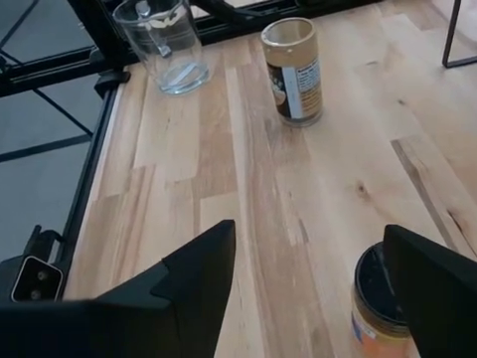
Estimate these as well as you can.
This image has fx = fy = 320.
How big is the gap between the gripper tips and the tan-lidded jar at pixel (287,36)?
29 cm

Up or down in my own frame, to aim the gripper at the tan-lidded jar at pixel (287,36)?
up

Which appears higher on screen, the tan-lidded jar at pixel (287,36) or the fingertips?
the tan-lidded jar at pixel (287,36)

